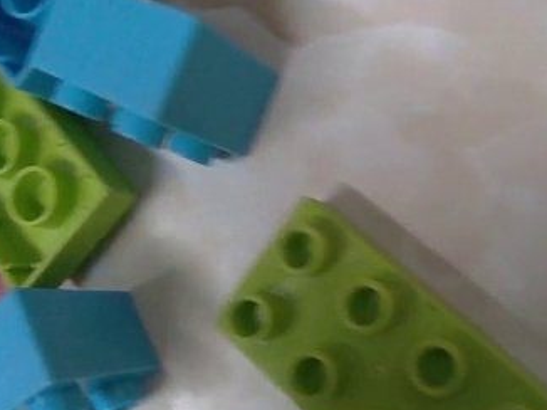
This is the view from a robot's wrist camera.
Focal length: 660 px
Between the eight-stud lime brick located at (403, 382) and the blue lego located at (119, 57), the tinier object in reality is the blue lego.
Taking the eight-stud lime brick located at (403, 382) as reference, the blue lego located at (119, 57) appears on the left side in the photo.
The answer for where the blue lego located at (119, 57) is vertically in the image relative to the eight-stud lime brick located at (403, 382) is up.
